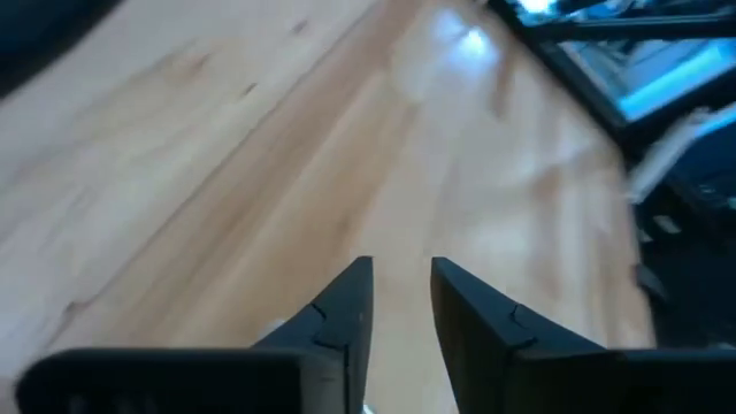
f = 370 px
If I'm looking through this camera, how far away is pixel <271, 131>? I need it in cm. 20.2 centimeters
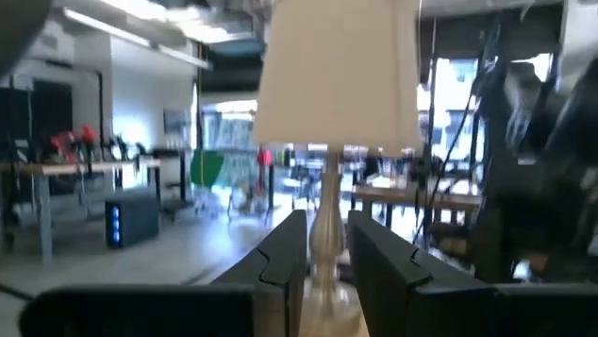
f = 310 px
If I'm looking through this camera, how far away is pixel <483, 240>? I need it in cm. 26.7 centimeters
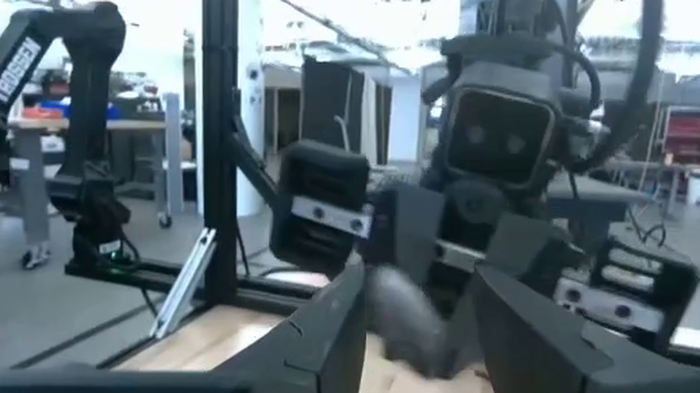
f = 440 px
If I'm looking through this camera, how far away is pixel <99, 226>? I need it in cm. 69.3 centimeters
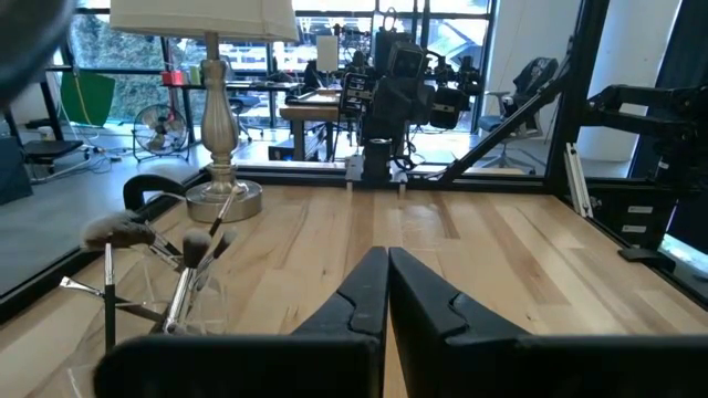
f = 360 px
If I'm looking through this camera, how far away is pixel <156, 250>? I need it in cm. 35.2 centimeters
